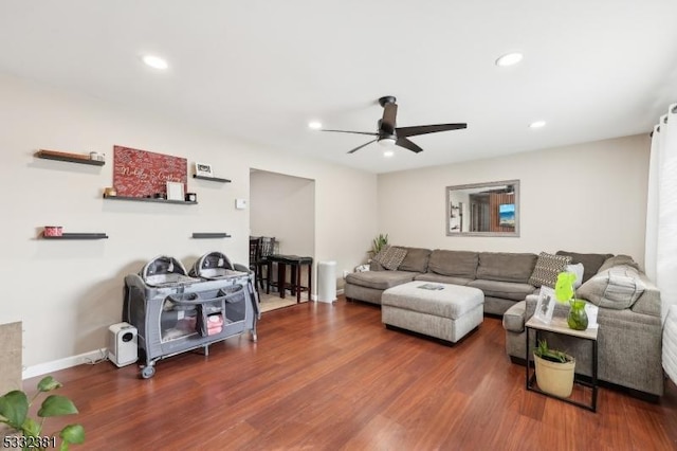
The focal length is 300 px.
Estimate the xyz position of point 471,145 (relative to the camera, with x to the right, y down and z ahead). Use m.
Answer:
(1.94, -1.17, 4.43)

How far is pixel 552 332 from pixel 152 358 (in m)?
3.41

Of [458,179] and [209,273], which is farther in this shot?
[458,179]

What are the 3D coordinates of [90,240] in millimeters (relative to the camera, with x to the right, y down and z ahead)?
(-2362, 146, 2885)

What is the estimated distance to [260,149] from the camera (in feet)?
14.4

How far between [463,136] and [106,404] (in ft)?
14.8

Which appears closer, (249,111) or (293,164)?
(249,111)

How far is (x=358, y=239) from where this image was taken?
6133mm

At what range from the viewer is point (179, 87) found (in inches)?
106

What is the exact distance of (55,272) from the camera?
2699mm

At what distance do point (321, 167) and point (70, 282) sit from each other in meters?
3.65

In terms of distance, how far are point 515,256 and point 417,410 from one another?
3.49 m

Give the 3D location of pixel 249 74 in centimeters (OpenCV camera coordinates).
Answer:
(-73, -122, 246)

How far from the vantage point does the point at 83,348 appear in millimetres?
2848

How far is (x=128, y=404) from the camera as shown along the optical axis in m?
2.20

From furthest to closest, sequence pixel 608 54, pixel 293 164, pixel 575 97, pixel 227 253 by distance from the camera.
pixel 293 164 → pixel 227 253 → pixel 575 97 → pixel 608 54

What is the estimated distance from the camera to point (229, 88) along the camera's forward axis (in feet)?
8.86

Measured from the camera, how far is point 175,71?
2420 millimetres

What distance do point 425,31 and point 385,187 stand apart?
471cm

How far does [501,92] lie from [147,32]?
111 inches

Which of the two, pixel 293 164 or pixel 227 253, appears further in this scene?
pixel 293 164

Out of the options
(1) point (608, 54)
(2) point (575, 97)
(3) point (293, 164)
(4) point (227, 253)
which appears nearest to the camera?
(1) point (608, 54)

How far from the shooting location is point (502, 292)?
426cm
